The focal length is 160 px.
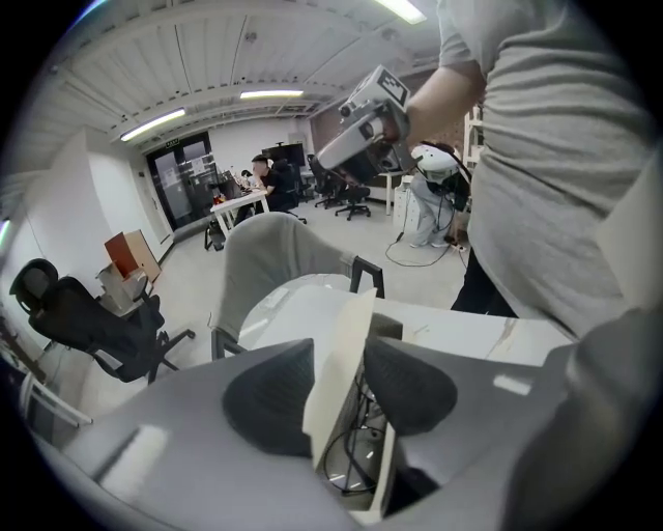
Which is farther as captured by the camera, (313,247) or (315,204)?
(315,204)

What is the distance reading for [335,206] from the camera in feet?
11.525

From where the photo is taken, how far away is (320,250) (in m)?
0.553

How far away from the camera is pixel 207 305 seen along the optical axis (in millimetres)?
1291

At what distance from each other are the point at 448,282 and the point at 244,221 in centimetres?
154.4

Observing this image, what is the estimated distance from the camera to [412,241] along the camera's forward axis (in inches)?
73.42

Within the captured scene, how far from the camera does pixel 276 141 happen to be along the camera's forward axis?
12.557 ft

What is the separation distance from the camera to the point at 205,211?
371.0 centimetres

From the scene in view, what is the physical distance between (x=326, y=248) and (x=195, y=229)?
5193 millimetres

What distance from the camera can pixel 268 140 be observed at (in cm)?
371.2

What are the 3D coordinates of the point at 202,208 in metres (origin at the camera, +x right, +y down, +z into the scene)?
(-3.907, -1.580, 3.634)

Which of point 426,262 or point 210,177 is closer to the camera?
point 426,262

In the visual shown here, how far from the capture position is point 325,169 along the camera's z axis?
0.180 metres

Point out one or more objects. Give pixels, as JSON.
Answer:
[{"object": "cream lid", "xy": [347, 353]}]

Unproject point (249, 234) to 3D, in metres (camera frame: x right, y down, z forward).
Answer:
(-0.283, -0.091, 0.471)

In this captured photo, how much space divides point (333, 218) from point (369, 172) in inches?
106.04

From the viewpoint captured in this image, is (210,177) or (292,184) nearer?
(292,184)

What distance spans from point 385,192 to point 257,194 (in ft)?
8.759
